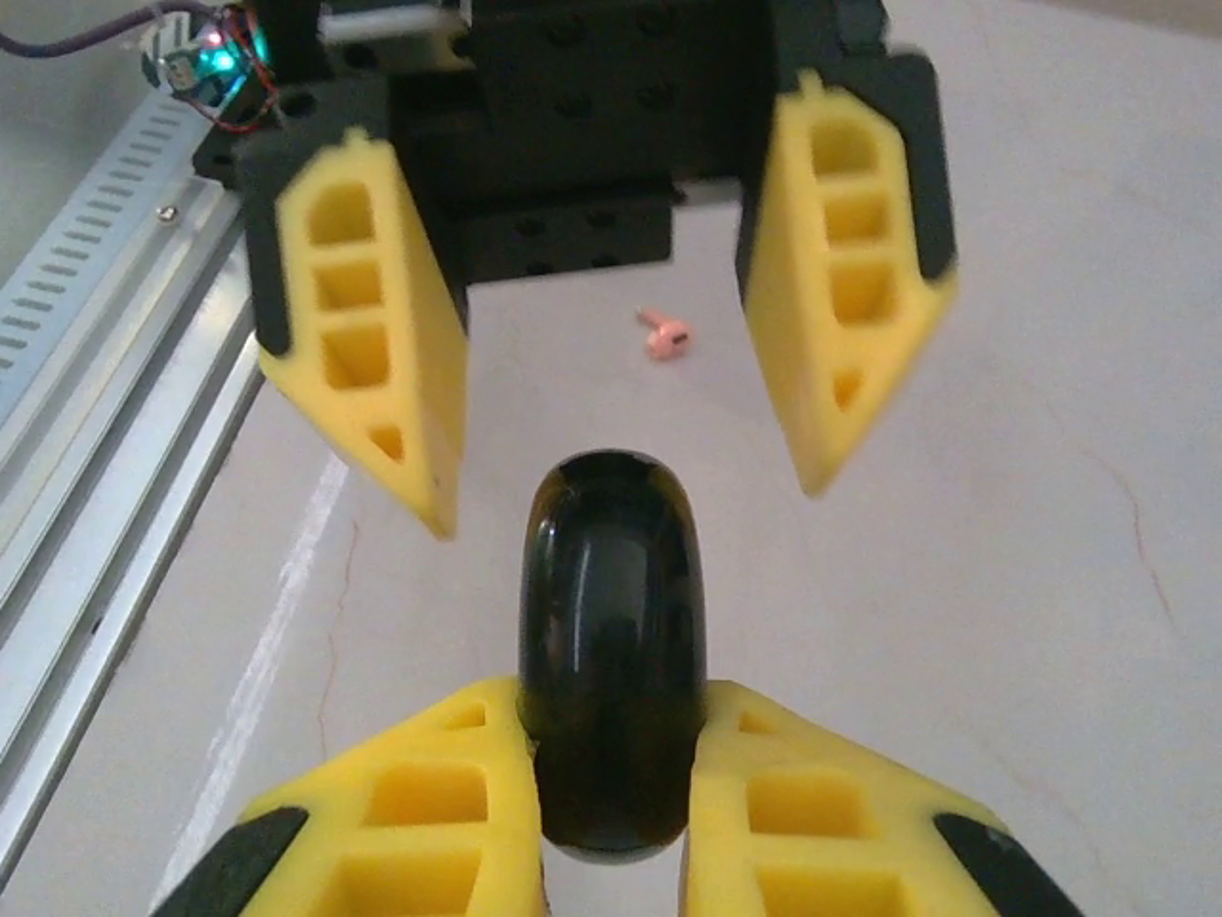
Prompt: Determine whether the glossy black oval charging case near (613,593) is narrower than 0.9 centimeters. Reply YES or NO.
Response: NO

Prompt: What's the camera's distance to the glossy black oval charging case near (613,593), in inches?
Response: Approximately 3.0 inches

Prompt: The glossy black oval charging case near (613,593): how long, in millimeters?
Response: Approximately 43 millimeters

